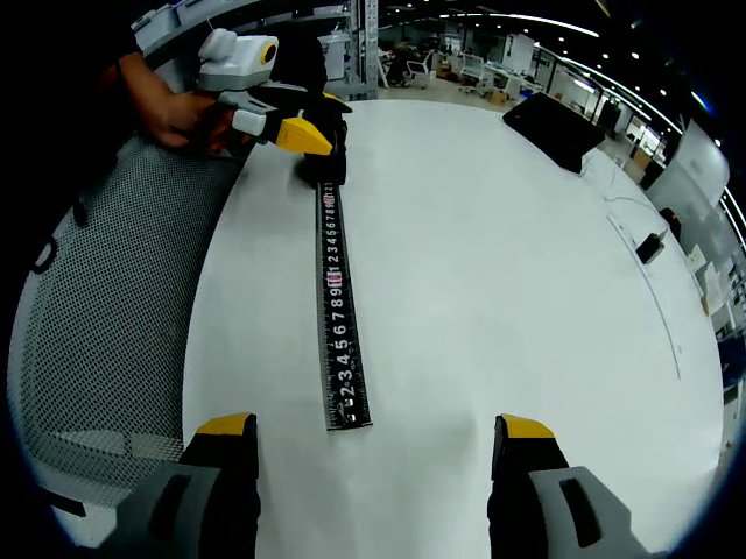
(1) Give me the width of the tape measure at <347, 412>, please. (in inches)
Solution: 1.0 in
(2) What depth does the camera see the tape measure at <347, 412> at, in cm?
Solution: 13.0 cm
